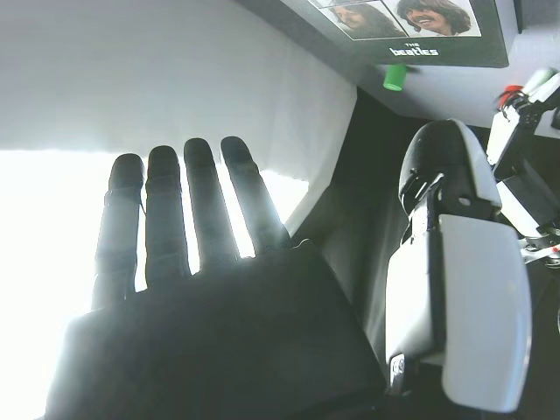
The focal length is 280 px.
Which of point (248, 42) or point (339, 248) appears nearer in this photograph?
point (248, 42)

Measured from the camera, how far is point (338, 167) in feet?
2.32

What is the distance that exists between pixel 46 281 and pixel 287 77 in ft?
1.58

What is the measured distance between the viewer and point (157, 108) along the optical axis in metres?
0.36

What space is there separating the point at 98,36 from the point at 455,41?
357 mm

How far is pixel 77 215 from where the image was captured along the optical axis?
1.145ft

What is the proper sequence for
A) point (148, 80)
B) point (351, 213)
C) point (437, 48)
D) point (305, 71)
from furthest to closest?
point (351, 213), point (305, 71), point (148, 80), point (437, 48)

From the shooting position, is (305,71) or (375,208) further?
(375,208)

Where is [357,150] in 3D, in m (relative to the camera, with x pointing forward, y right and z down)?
(0.732, 0.198, -0.195)

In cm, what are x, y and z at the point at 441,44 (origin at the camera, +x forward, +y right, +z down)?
(23.7, 14.1, -16.0)

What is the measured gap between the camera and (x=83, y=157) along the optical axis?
1.076ft

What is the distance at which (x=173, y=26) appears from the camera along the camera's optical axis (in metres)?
0.33

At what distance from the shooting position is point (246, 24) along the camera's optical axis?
39.5 centimetres

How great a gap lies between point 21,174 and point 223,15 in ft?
1.05

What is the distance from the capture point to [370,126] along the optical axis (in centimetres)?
72.7

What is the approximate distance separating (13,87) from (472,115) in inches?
30.35

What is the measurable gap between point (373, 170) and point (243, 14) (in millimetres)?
562

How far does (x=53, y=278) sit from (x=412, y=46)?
0.51 m

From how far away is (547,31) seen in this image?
0.24 meters

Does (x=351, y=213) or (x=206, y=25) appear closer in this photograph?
(x=206, y=25)

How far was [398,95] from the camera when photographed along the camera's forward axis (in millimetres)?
612

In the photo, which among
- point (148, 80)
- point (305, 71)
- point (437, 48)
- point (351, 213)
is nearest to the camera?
point (437, 48)

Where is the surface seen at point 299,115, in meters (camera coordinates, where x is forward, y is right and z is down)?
(0.540, 0.034, -0.213)
